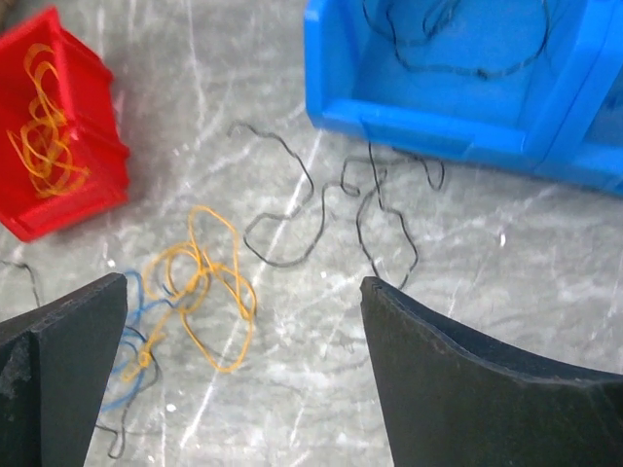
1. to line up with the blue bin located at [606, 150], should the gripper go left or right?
Right
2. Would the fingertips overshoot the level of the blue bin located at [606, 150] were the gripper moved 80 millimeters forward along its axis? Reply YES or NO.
NO
